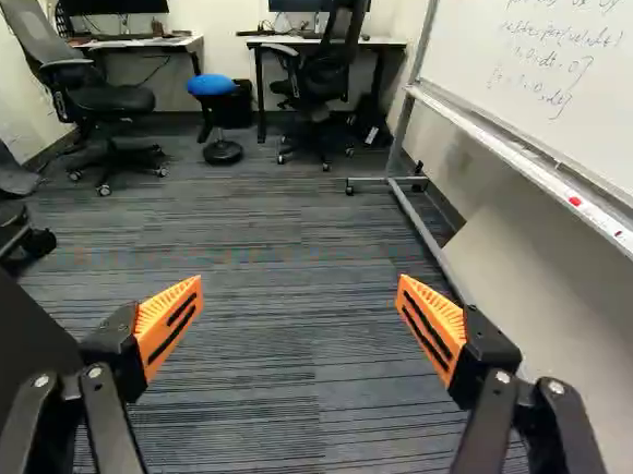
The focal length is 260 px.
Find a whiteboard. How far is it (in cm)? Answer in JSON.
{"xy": [529, 46], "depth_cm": 70.0}
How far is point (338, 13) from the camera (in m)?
1.438
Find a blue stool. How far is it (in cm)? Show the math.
Position in the image: (214, 92)
Endpoints: (212, 75), (217, 164)
Size in pixels = √((217 - 212)² + (164 - 75)²) = 89 px
Physical size ≈ 60.0 cm
Distance = focal length × physical size / size in pixels = 260 × 60.0 / 89 = 175.3 cm
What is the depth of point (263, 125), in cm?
246.0
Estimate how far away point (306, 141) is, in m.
2.317
